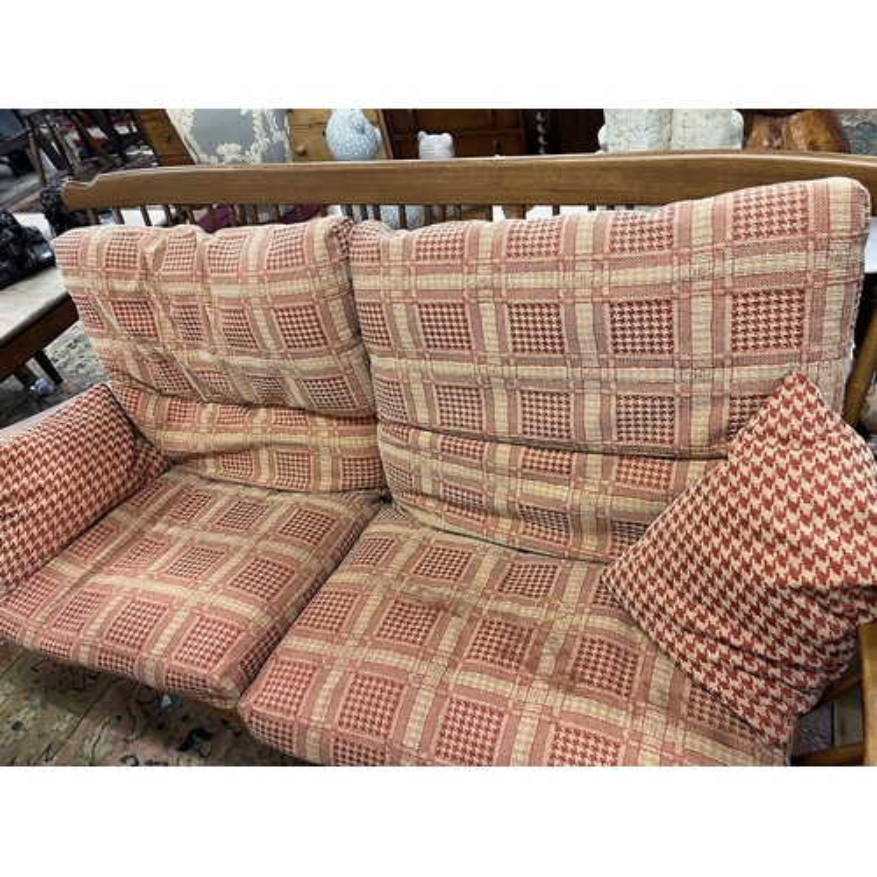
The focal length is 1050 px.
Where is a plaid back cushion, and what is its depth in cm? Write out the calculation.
Pixel: (597, 355)
Endpoints: (379, 428), (860, 263)
Apparent span = sqrt((860 - 379)^2 + (428 - 263)^2) = 509 px
True span: about 62.2 cm
Distance from the camera = focal length * true span / apparent span = 1050 * 62.2 / 509 = 128.3 cm
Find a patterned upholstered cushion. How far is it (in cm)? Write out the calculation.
Pixel: (481, 667)
Endpoints: (286, 641), (781, 751)
Apparent span = sqrt((781 - 286)^2 + (751 - 641)^2) = 507 px
True span: about 61.7 cm
Distance from the camera = focal length * true span / apparent span = 1050 * 61.7 / 507 = 127.8 cm
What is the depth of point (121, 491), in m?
1.55
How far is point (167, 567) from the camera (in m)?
1.44
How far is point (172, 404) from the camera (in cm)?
157.5
